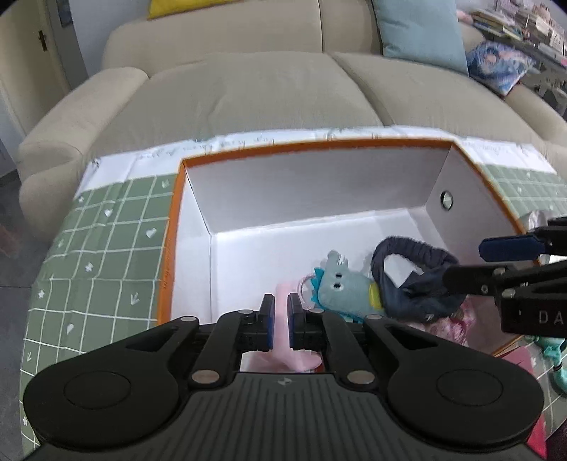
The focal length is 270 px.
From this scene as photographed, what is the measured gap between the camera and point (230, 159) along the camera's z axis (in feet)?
0.753

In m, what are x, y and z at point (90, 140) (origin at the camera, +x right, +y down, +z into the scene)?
(-0.506, -0.252, 0.523)

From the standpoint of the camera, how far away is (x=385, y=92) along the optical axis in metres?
0.567

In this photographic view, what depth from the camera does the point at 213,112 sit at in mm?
511

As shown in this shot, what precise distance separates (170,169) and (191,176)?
0.195 metres

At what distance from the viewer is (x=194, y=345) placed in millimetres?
80

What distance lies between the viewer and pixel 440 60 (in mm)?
738

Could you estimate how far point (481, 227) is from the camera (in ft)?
0.695

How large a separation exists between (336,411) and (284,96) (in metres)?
0.601

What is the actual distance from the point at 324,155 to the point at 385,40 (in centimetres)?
89.3

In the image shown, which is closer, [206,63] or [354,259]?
[354,259]

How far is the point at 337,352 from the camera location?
0.069 meters

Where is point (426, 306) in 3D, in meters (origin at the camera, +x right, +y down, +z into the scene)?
(0.119, 0.058, 0.192)

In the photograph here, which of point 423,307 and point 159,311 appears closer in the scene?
point 159,311

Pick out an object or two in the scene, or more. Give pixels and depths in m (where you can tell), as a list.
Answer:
- dark navy garment (415, 284): 0.211 m
- pink cloth (284, 340)
- white box (461, 199): 0.239 m
- grey-blue plush dinosaur (340, 287): 0.223 m

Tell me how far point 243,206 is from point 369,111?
41.1 cm

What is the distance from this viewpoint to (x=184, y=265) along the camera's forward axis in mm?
193

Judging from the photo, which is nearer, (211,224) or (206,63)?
(211,224)
